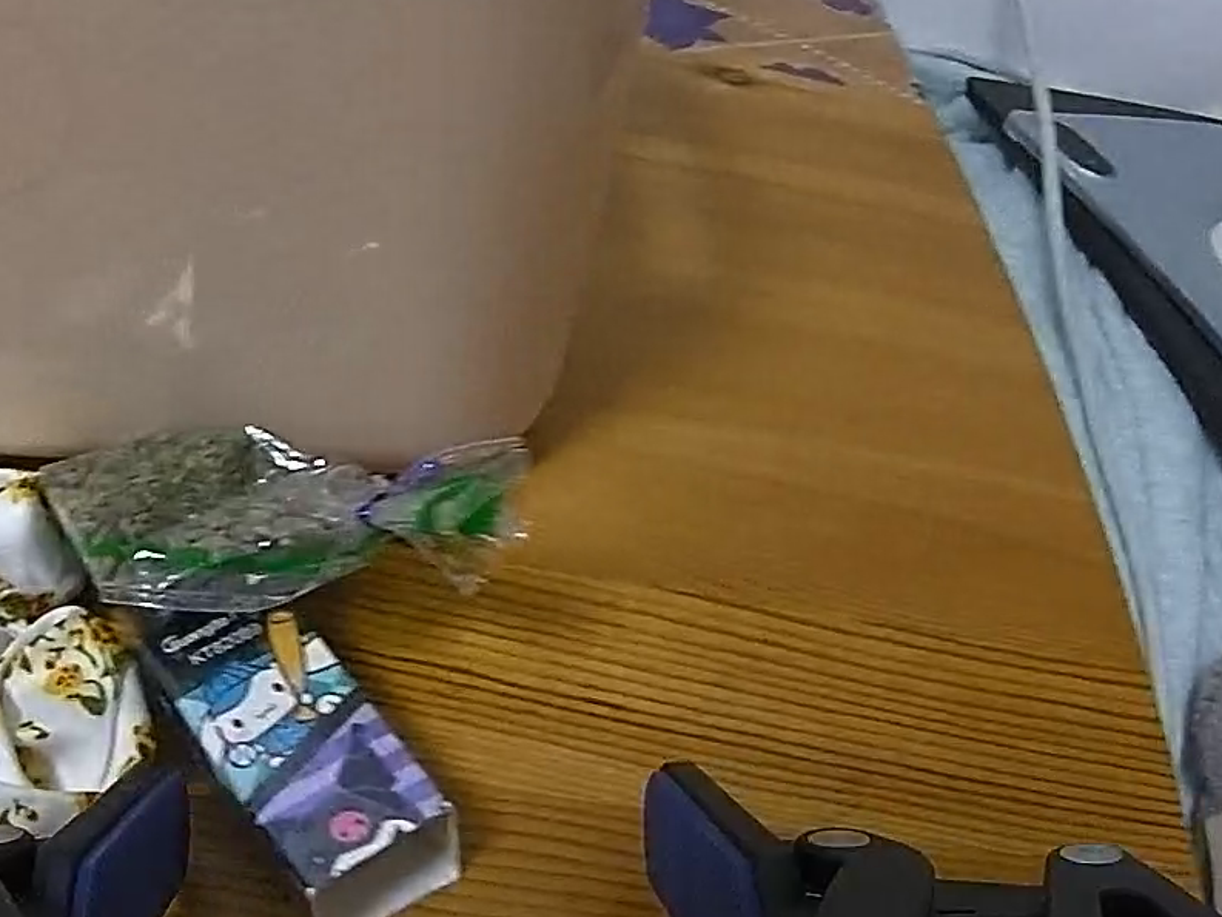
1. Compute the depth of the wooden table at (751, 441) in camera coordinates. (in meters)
0.247 m
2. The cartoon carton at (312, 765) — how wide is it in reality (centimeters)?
2.5 cm
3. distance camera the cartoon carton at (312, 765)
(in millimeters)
156 mm
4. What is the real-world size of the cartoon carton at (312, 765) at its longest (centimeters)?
5.2 cm
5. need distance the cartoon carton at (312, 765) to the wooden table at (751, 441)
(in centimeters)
13.5 cm
